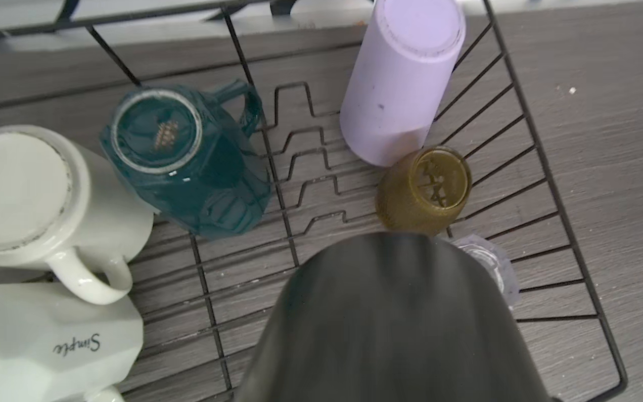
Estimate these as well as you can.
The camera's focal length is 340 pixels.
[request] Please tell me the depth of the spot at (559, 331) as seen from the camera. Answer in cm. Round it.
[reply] 31cm
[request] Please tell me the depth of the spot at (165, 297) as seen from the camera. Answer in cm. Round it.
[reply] 32cm
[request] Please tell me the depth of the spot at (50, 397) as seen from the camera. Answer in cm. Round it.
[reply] 21cm
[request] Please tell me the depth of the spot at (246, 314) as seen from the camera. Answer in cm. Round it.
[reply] 31cm
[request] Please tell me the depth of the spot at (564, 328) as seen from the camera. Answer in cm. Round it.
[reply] 31cm
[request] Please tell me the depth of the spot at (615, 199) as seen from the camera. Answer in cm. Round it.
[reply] 34cm
